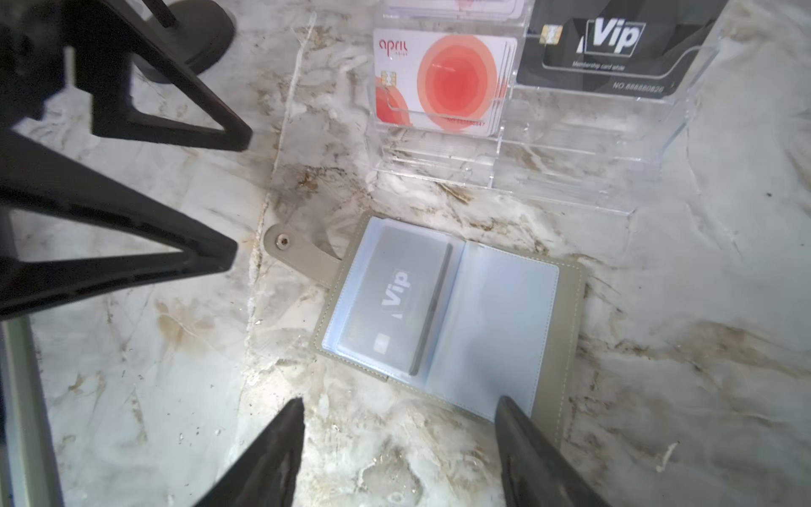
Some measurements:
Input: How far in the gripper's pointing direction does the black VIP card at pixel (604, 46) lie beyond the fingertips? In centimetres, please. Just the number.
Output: 13.3
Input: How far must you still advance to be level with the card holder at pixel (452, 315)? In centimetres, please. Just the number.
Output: 8.5
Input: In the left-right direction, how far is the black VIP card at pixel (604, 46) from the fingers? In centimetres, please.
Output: right 11.6
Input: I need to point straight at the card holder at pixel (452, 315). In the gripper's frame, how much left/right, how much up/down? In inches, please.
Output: right 1.3, down 1.1
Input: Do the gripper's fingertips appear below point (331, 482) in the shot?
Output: no
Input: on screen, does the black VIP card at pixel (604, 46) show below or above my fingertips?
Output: above
